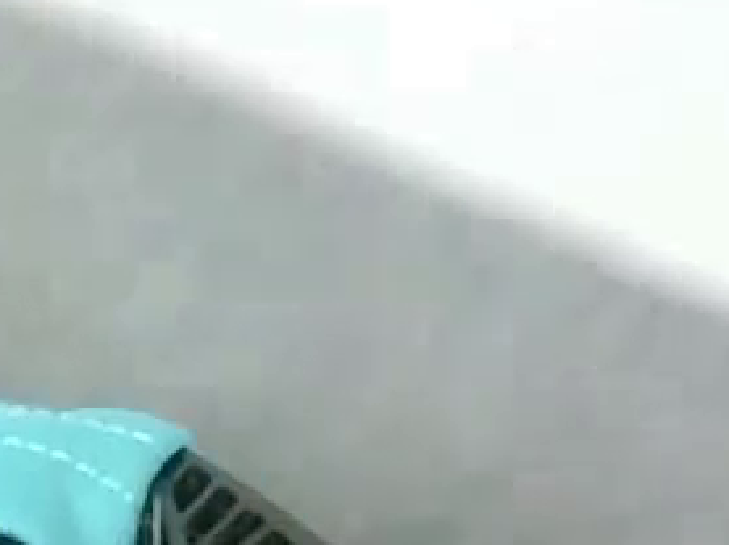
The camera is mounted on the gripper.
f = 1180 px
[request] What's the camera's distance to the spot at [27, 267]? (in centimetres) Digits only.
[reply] 41.7
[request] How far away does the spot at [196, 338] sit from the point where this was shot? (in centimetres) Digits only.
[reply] 42.7
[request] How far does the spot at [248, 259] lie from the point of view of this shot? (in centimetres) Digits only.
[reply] 45.0
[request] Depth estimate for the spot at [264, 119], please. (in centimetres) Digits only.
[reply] 48.3
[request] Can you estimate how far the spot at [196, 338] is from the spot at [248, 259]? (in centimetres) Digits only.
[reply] 4.1
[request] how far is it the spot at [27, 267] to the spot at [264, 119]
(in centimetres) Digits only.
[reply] 12.0
